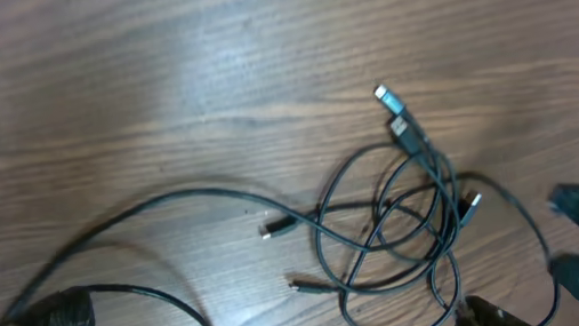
For the spot at pixel (487,23) versus the spot at pixel (178,72), the deeper object is the spot at pixel (487,23).
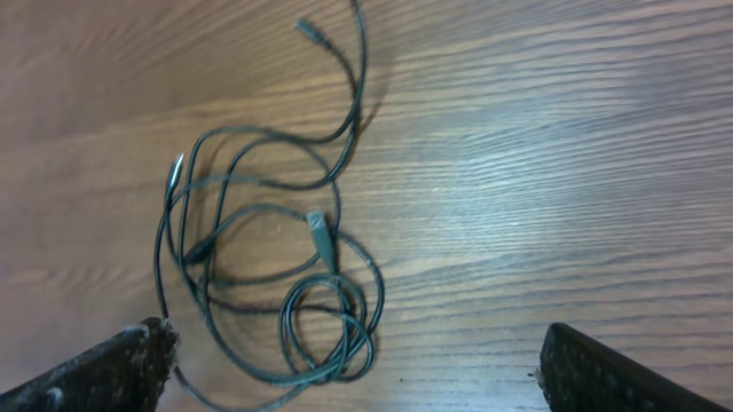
For the spot at pixel (687,334) versus the spot at pixel (162,285), the deeper object is the spot at pixel (162,285).
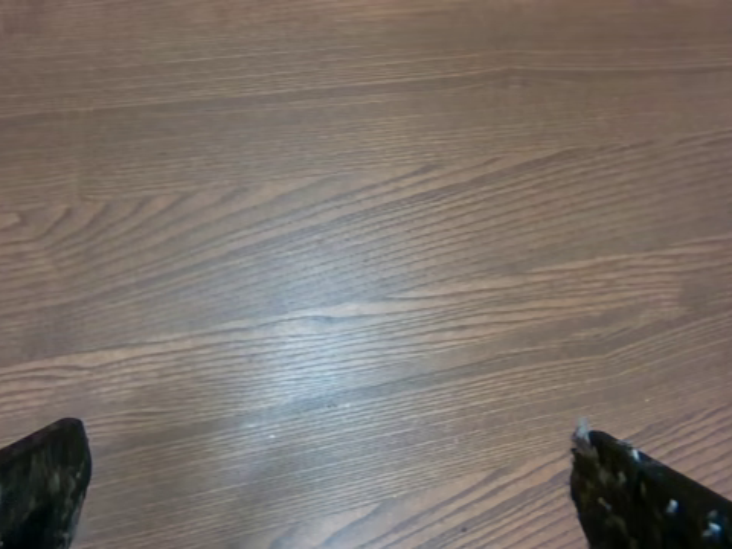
For the spot at pixel (461,441) versus the spot at pixel (717,296), the deeper object is the spot at pixel (717,296).
